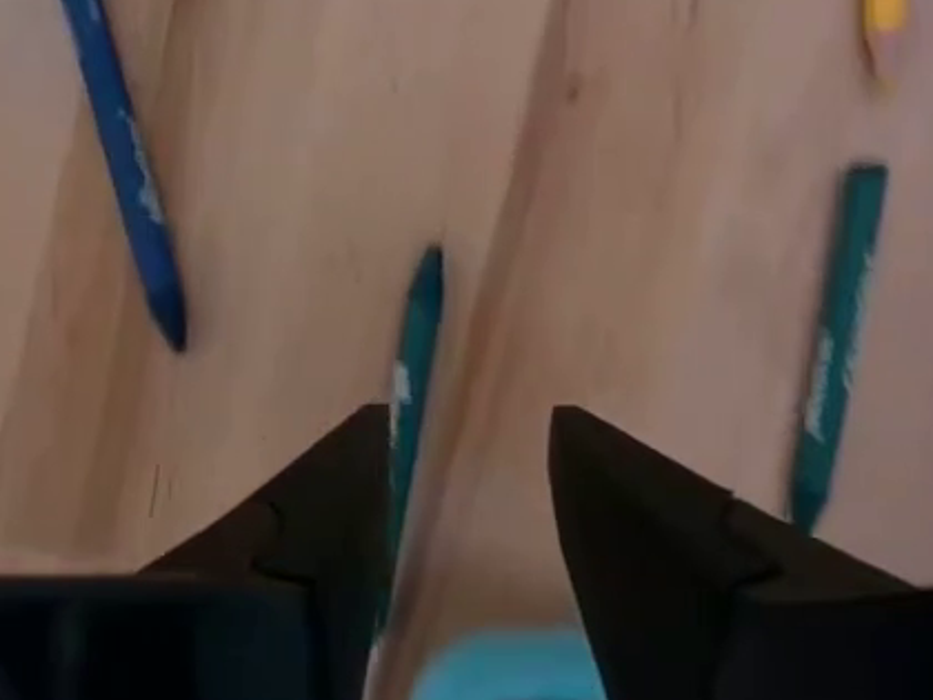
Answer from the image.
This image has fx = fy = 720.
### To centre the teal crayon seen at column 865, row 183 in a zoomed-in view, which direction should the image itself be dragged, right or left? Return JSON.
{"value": "left"}

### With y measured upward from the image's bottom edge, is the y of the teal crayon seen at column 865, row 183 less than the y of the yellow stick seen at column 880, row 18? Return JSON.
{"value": "yes"}

